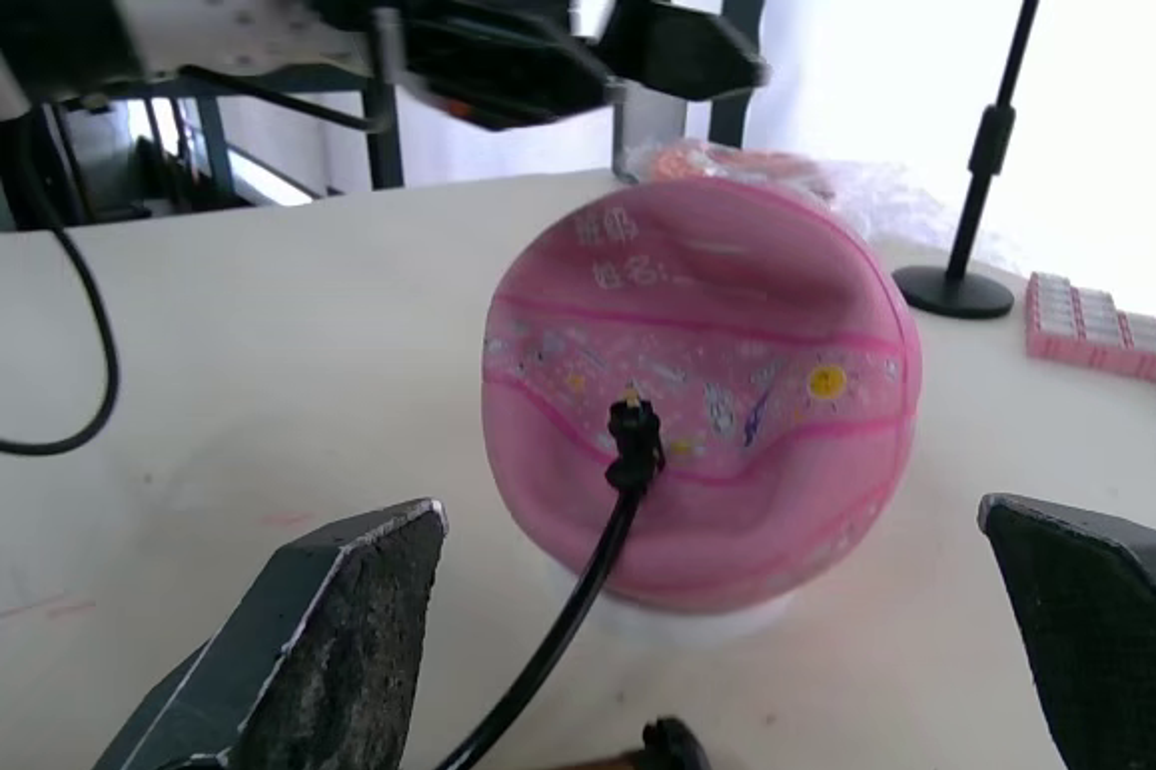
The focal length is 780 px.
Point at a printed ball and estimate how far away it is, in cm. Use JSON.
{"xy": [721, 300], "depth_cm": 29.6}
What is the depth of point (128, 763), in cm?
5.6
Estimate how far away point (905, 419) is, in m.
0.256
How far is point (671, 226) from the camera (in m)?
0.297
